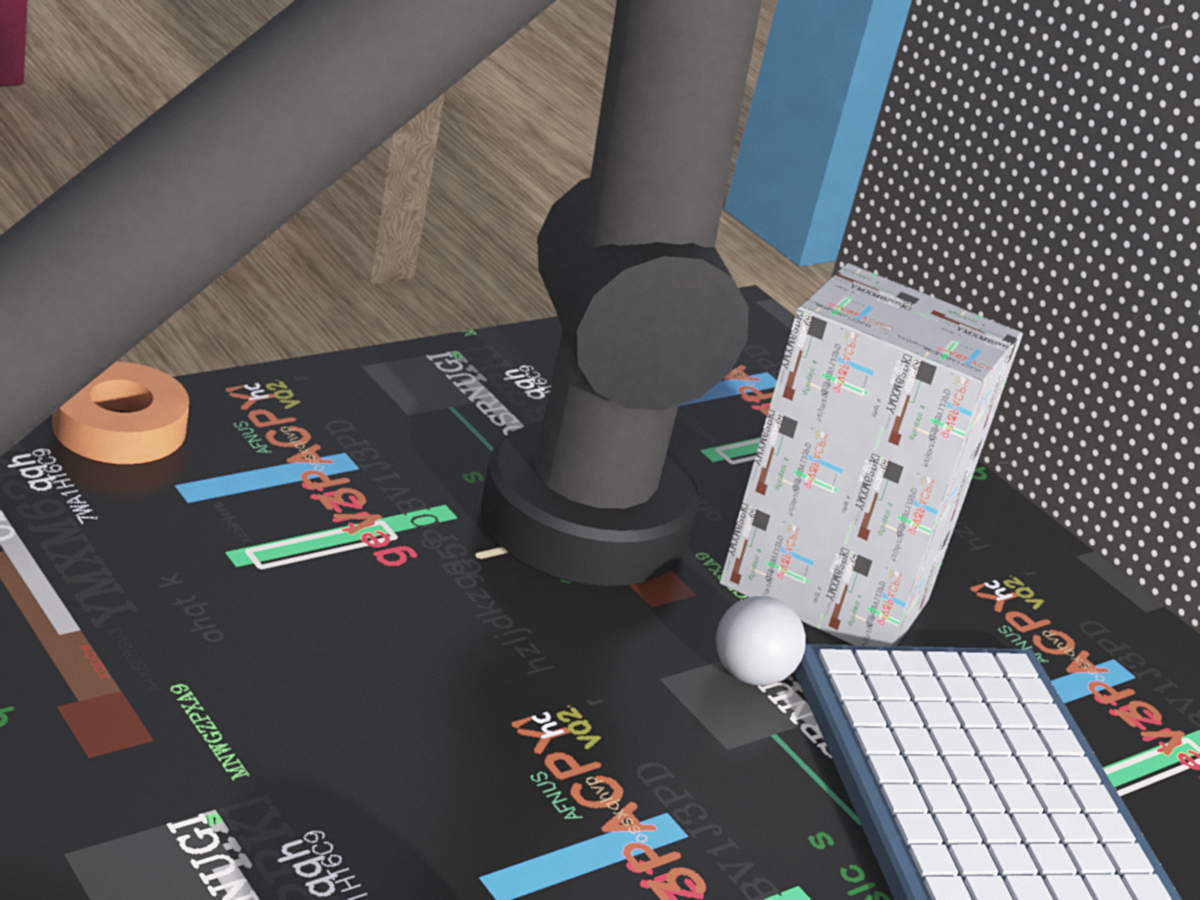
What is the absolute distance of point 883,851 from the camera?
862mm

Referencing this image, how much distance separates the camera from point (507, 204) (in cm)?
283.7

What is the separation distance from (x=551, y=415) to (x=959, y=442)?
204mm

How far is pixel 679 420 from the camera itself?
1.156 meters

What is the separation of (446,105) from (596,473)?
7.180ft

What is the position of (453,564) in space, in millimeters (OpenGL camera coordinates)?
(-73, -57, -993)

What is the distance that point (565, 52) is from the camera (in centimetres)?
338.5

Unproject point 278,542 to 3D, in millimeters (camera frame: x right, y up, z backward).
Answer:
(-159, -46, -980)

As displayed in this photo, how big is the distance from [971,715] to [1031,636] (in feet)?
0.368

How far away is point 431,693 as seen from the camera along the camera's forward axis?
90.6 cm

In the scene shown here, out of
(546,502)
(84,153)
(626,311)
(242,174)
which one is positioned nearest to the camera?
(242,174)

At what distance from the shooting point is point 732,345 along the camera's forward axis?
944 millimetres

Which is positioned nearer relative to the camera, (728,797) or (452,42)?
(452,42)

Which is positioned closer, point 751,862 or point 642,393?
point 751,862

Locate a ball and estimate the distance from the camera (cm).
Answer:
(760, 640), 93.2 cm

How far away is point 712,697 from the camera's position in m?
0.944

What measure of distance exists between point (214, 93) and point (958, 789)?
1.467 feet

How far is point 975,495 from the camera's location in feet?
3.776
